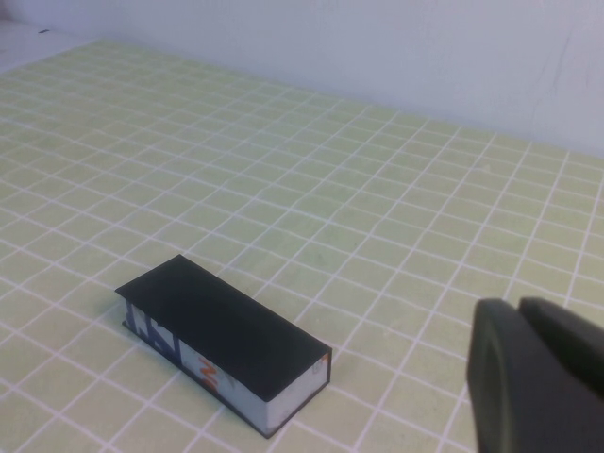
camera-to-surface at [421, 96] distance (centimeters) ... 82
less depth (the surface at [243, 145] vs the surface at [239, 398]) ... surface at [239, 398]
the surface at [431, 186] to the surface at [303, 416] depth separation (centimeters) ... 27
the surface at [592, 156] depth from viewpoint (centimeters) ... 73
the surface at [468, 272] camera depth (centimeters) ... 55
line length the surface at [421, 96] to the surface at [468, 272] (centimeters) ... 36
